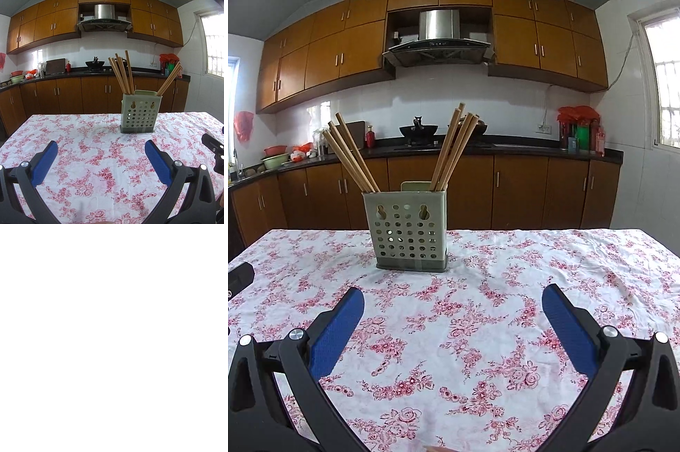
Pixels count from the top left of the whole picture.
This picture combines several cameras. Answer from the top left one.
Depth reading at the spot at (25, 108)? [cm]
143.3 cm
What distance is the floral tablecloth located at (95, 155) from the camera at? [cm]
27.3 cm
Give me the range from the camera to the pale green perforated utensil holder located at (140, 113). [cm]
34.9 cm
